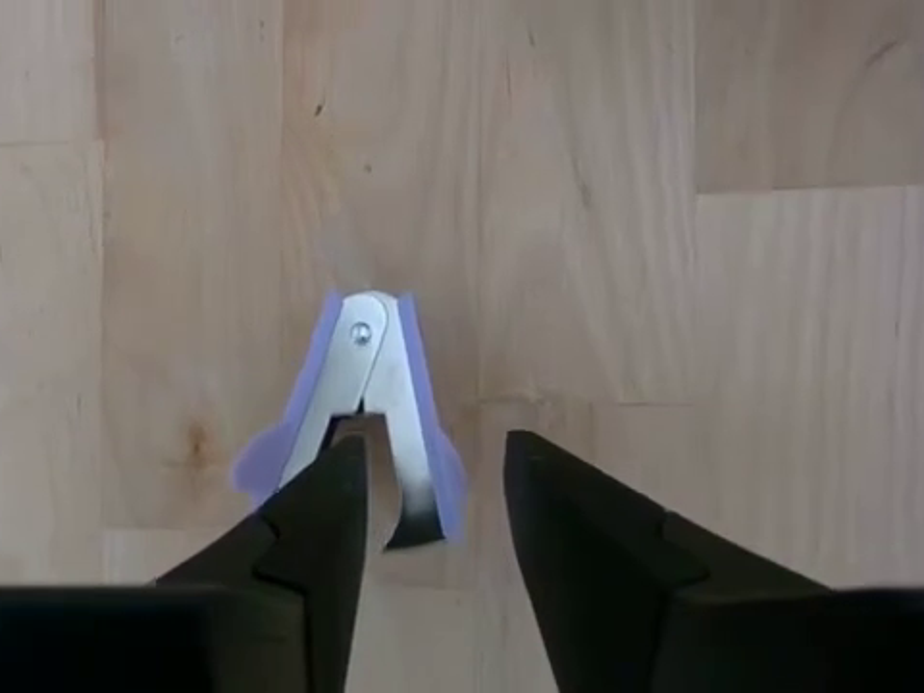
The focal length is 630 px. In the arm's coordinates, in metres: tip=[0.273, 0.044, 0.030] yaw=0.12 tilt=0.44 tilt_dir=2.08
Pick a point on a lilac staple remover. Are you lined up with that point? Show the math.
Lilac staple remover: at (370, 393)
Spot straight below the gripper: (444, 444)
Error right in the image ≈ -0.016 m
Error up in the image ≈ 0.010 m
Image right, in the arm's axes = (cos(yaw), sin(yaw)) = (cos(0.12), sin(0.12)) = (0.993, 0.120)
Image up, in the arm's axes = (-sin(yaw), cos(yaw)) = (-0.120, 0.993)
Move = error right * image right + error up * image up = -0.016 * (0.993, 0.120) + 0.010 * (-0.120, 0.993) = (-0.017, 0.008) m
Target = tip + move = (0.273, 0.044) + (-0.017, 0.008) = (0.256, 0.052) m
Length of the move = sqrt((-0.017)^2 + 0.008^2) = 0.019 m
Lined up (within 0.02 m)? 0.019 < 0.02, so yes
